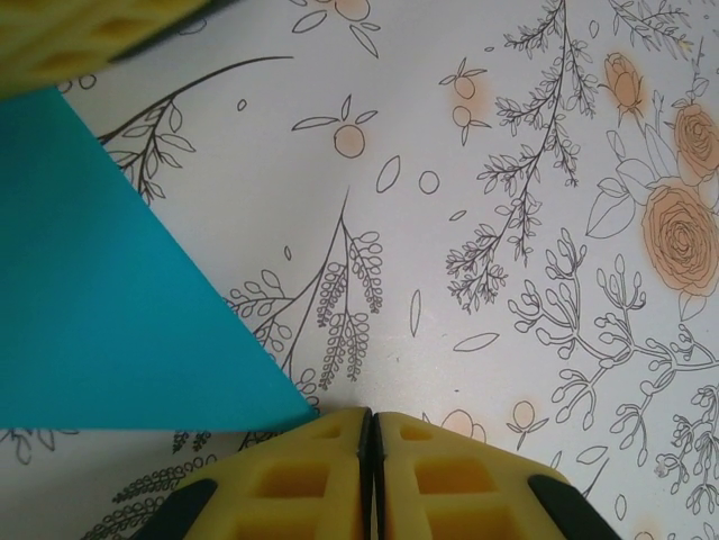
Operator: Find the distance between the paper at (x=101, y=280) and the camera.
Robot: roughly 80 mm
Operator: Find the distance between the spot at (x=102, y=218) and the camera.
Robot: roughly 82 mm
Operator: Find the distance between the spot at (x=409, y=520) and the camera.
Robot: roughly 54 mm
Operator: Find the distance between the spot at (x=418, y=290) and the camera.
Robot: roughly 106 mm
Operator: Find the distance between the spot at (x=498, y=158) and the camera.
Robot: roughly 122 mm
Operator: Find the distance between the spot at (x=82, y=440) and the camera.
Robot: roughly 76 mm
